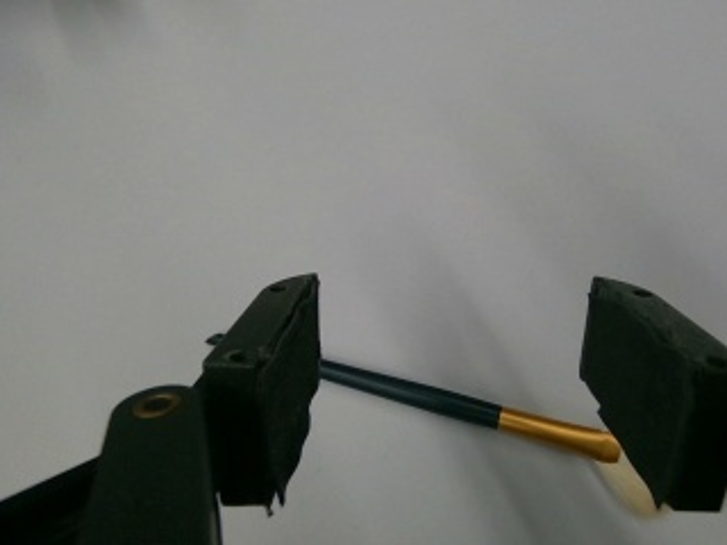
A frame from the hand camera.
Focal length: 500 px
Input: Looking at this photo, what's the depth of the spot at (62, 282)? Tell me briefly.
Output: 226 mm from the camera.
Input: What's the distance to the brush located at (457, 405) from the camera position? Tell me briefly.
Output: 156 mm or so.
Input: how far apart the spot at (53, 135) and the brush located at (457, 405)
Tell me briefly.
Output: Around 246 mm, point to point.
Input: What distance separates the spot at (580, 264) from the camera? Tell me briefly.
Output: 166 mm from the camera.
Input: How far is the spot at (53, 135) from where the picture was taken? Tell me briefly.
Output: About 266 mm.
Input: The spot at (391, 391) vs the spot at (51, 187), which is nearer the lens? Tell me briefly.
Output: Closer: the spot at (391, 391)
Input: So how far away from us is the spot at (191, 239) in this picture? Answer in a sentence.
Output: It's roughly 216 mm from the lens.
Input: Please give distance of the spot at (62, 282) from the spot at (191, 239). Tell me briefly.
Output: 62 mm
